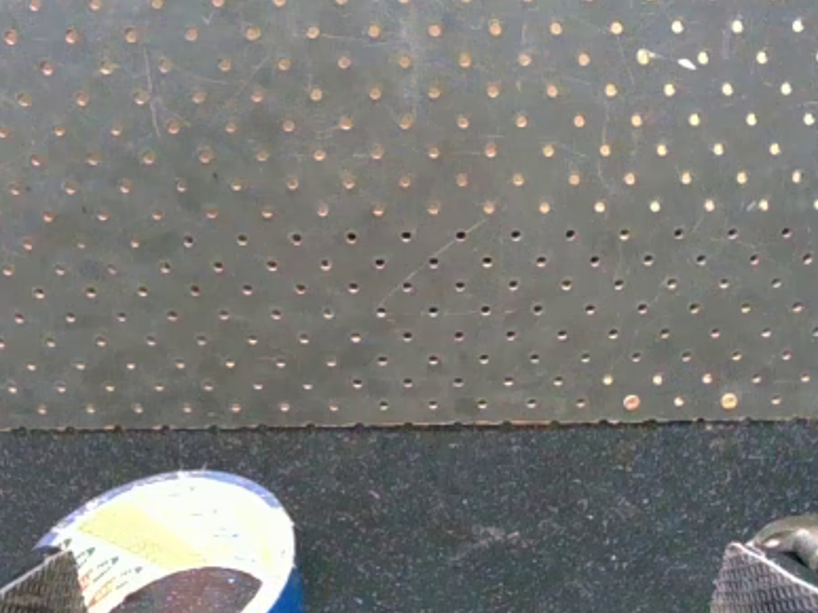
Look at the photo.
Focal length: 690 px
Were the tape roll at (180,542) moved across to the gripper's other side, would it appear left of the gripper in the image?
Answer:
no
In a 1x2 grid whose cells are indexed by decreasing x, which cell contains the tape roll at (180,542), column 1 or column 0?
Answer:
column 1
